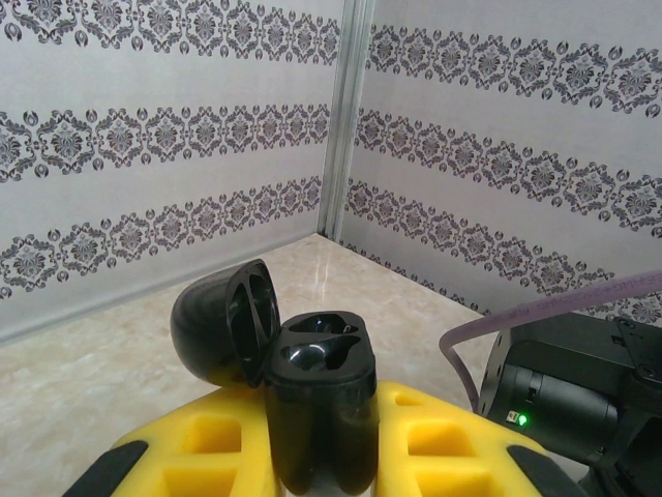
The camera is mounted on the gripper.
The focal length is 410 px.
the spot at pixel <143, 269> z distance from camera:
58 centimetres
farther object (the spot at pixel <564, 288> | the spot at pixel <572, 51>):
the spot at pixel <564, 288>
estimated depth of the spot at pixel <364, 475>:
7 centimetres
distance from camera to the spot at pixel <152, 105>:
50 centimetres
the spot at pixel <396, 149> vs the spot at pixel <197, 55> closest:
the spot at pixel <197, 55>
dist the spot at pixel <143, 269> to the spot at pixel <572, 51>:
64 centimetres
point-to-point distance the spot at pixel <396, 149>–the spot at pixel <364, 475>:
69 centimetres
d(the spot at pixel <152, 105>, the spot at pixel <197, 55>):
9 centimetres
